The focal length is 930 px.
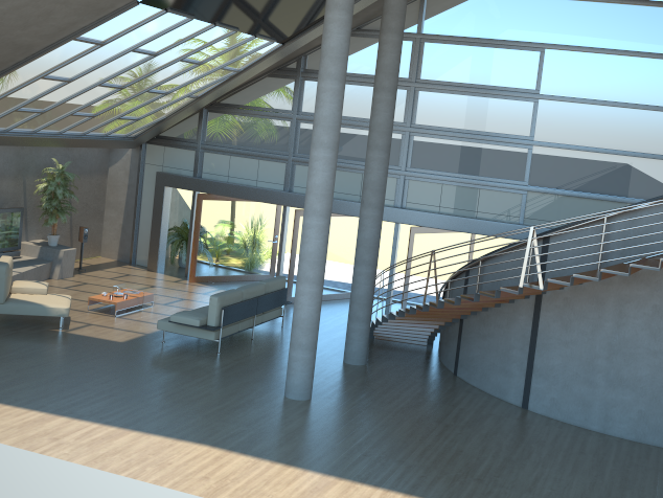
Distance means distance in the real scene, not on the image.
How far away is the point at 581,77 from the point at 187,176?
28.8 ft

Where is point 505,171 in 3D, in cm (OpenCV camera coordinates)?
(339, -152, 1792)

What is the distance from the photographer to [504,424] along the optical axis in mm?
12751

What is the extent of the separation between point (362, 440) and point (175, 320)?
451cm

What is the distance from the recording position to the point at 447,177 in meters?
18.2

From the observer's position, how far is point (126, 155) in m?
22.0

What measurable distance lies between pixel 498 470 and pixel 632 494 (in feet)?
5.00

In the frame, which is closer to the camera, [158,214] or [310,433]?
[310,433]

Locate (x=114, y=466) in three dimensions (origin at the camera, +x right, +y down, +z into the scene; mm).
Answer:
(-2276, 2274, 9946)

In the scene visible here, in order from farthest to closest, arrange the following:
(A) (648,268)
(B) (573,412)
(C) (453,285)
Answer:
(C) (453,285)
(B) (573,412)
(A) (648,268)

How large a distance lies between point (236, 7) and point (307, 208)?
4.26 metres

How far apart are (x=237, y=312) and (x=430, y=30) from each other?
6996mm

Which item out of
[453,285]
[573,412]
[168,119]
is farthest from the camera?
[168,119]

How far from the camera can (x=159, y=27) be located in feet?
47.7

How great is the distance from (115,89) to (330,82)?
6146 millimetres

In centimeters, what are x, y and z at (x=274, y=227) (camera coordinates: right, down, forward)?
(-132, -50, 2167)

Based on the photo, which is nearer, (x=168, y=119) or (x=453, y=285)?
(x=453, y=285)

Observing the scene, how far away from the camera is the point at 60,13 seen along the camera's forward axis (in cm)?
1273

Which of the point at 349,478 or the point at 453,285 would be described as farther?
the point at 453,285

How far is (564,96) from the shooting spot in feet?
57.1

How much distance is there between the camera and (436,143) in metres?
18.3

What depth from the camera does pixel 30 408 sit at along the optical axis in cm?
1144

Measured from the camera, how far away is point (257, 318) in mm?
16218
